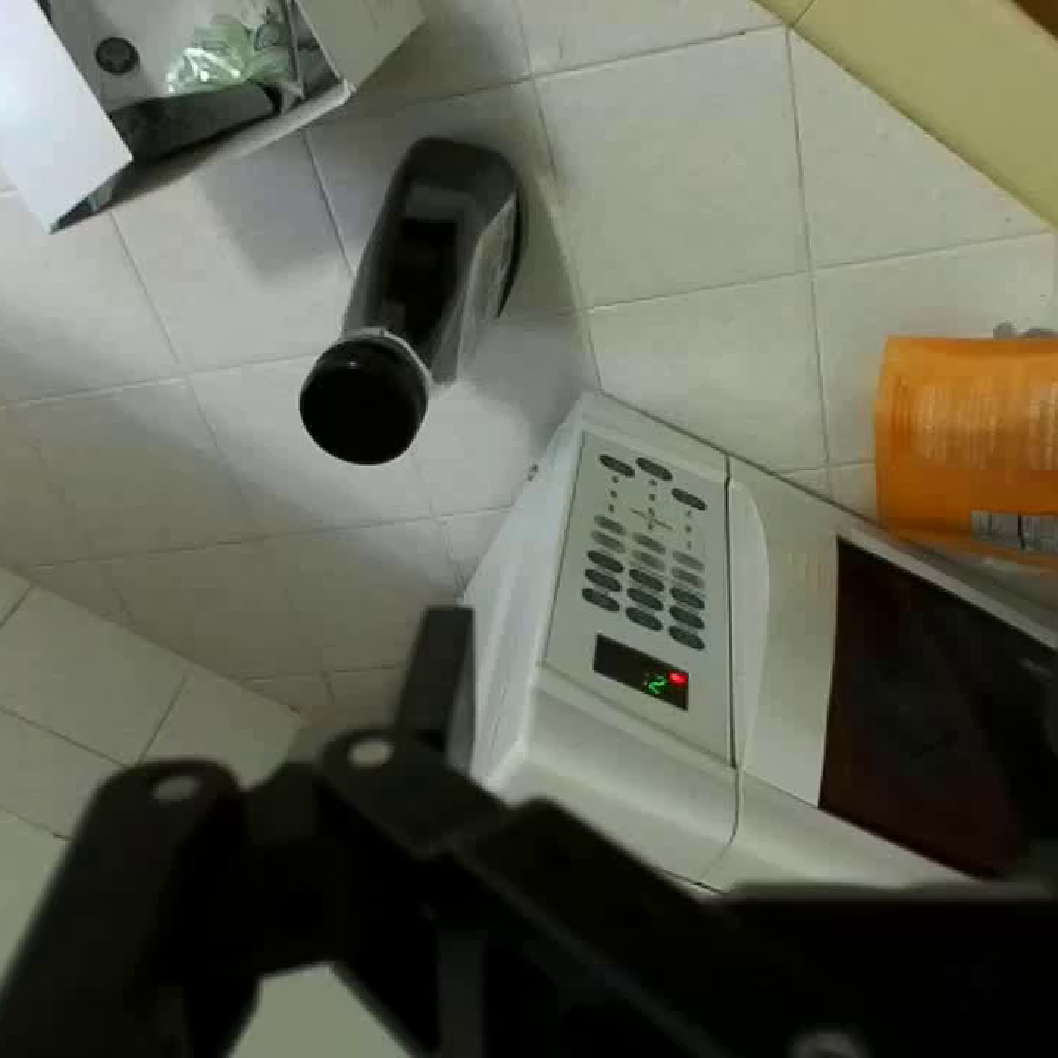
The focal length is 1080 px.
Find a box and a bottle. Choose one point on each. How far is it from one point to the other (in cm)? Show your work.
Box: at (25, 132), depth ≈ 36.9 cm
Bottle: at (437, 257), depth ≈ 41.0 cm
Gap in the image plane ≈ 14.0 cm
Depth gap = 41.0 - 36.9 = 4.1 cm
Distance = sqrt(gap in the image plane^2 + depth gap^2) = sqrt(14.0^2 + 4.1^2) = 14.6 cm
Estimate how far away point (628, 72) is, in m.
0.463
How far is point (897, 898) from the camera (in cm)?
9.6
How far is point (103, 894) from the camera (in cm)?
9.3
